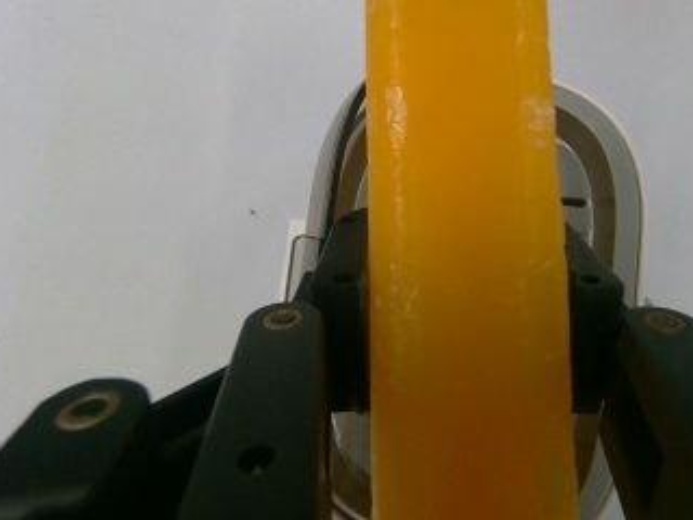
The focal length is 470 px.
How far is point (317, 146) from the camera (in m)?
0.18
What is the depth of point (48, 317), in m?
0.17
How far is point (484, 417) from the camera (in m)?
0.07
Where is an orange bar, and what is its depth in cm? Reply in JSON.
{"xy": [471, 388], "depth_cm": 7.4}
